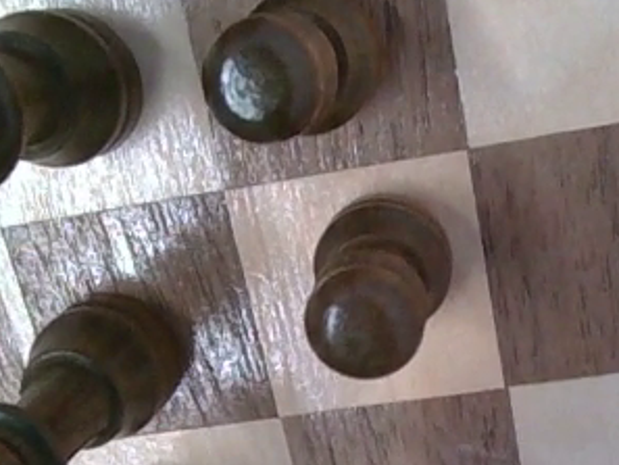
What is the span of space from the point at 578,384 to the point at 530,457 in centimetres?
1.2

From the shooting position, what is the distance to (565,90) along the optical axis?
10.0cm

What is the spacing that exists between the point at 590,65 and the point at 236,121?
0.140 ft

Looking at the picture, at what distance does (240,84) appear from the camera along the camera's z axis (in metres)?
0.08

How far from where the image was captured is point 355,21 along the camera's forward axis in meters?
0.10

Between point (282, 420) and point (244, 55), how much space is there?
0.179 feet

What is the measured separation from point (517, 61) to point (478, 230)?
0.02 metres

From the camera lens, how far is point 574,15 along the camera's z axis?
0.10 m

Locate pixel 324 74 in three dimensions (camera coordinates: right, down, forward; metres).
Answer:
(0.002, -0.014, 0.083)

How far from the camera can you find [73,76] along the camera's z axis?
3.79 inches

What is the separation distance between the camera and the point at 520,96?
101 mm

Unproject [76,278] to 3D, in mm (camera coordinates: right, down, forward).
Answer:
(-29, 6, 117)

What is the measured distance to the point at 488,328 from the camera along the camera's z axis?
109 mm

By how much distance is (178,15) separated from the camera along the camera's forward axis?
0.11m

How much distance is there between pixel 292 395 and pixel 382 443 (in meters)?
0.01

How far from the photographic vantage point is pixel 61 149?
0.10 metres

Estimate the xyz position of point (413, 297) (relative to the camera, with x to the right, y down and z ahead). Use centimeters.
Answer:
(1.0, 0.6, 8.7)
